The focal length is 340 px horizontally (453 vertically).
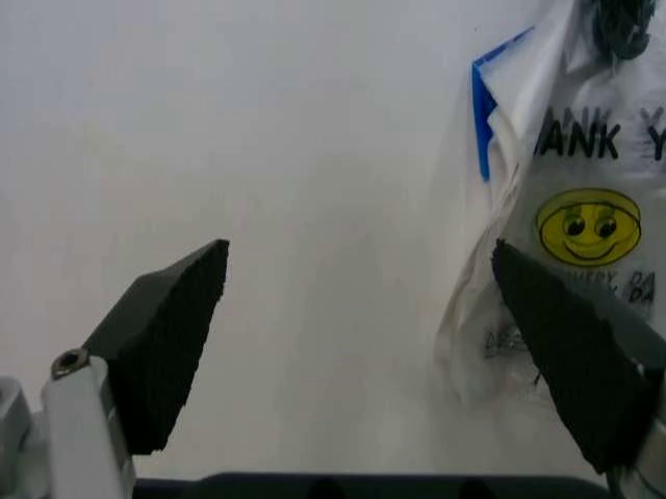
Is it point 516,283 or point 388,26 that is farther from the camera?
point 388,26

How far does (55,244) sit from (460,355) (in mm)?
529

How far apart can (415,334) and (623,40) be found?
0.340 metres

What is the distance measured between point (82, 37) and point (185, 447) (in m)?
0.420

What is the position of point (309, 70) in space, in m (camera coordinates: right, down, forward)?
(-0.026, -0.164, 0.405)

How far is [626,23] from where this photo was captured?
0.363m

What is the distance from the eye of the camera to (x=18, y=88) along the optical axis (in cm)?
40.3

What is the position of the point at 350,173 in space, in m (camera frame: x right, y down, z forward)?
(0.024, -0.075, 0.426)

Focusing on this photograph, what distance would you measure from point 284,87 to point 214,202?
0.138 meters

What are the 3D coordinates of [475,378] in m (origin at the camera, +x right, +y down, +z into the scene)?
(0.183, 0.121, 0.432)

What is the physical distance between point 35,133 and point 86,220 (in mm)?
95

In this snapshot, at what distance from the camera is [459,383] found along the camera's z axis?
0.424m

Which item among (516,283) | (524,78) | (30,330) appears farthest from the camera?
(30,330)

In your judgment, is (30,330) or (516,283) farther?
(30,330)

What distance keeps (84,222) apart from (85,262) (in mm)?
40

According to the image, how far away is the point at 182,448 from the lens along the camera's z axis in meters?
0.488

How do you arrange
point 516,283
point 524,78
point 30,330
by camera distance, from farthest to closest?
point 30,330
point 524,78
point 516,283

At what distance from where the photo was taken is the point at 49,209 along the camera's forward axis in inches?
16.92

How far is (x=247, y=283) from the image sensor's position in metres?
0.449

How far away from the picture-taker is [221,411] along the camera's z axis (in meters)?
0.478

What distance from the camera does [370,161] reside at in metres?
0.424

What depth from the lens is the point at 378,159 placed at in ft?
1.391

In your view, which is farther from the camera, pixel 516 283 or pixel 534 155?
pixel 534 155
